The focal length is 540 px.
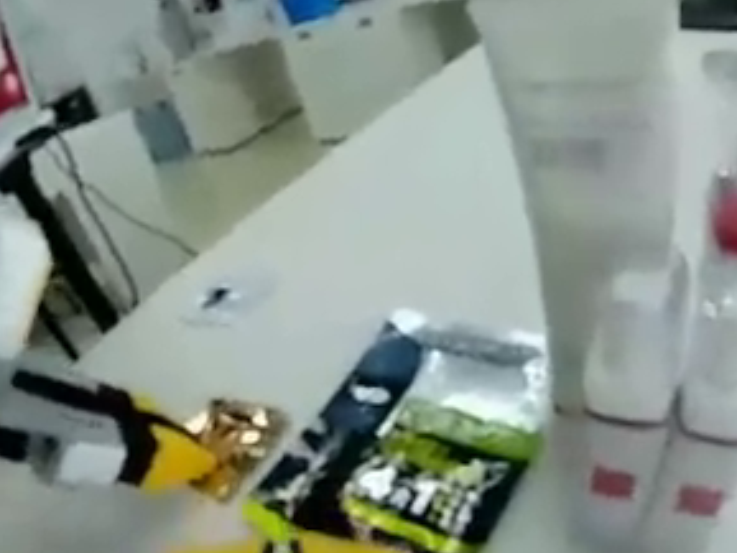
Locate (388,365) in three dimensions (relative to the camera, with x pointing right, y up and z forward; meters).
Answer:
(0.012, -0.049, 0.296)

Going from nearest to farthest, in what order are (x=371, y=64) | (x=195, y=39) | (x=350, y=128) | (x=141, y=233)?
(x=141, y=233) < (x=371, y=64) < (x=350, y=128) < (x=195, y=39)

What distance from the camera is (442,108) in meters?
0.689

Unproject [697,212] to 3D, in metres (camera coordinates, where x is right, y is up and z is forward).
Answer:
(0.095, 0.019, 0.132)

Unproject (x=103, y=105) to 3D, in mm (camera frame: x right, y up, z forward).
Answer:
(-2090, 1421, 3780)

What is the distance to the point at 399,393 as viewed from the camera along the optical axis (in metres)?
0.275

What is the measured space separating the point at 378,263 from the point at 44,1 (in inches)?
169.18

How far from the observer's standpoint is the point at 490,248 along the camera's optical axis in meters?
0.376

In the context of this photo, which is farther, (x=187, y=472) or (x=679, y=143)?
(x=187, y=472)

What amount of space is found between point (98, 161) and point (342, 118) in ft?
4.755

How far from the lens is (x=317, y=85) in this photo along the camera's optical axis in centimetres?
286.4

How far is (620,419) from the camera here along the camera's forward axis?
0.446 feet

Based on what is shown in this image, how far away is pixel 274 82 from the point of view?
3.635m

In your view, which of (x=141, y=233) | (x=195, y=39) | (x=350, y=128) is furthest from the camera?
(x=195, y=39)

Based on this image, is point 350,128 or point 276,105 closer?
point 350,128

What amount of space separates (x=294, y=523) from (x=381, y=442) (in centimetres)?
5.8

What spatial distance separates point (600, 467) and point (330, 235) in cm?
34.3

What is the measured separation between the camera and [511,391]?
25.6 centimetres

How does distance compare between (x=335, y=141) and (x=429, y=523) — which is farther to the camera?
(x=335, y=141)

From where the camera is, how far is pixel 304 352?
13.11 inches

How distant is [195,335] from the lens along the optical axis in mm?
387

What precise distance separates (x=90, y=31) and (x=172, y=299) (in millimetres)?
4161

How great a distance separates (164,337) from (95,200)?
1.758 meters
